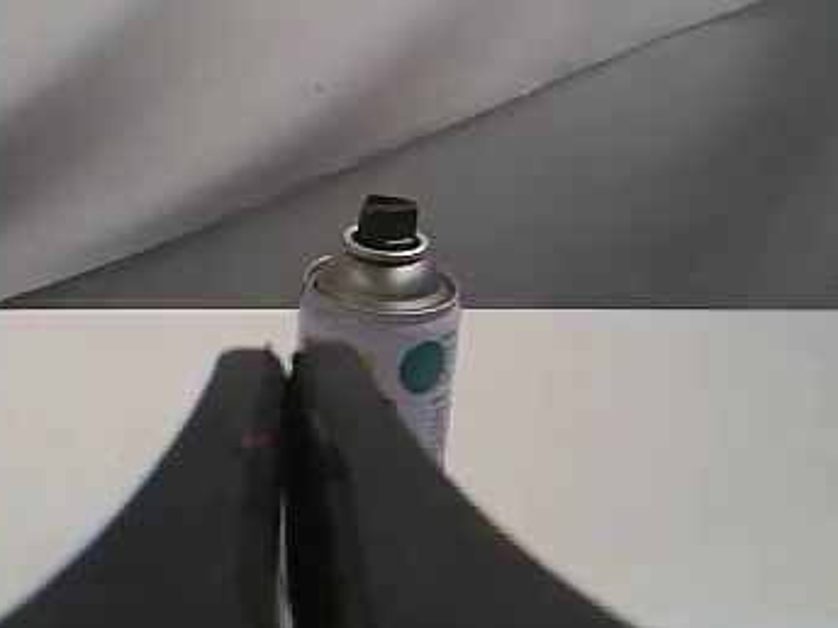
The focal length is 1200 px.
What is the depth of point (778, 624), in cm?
46.9
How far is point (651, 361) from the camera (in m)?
0.691
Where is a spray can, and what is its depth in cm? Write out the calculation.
Pixel: (390, 339)
Endpoints: (297, 317), (457, 336)
Size in pixels = √((457 − 297)² + (336 − 317)²) = 161 px
Actual size ≈ 5.8 cm
Distance from the camera = focal length × actual size ÷ size in pixels = 1200 × 5.8 ÷ 161 = 43.2 cm
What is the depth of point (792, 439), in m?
0.614
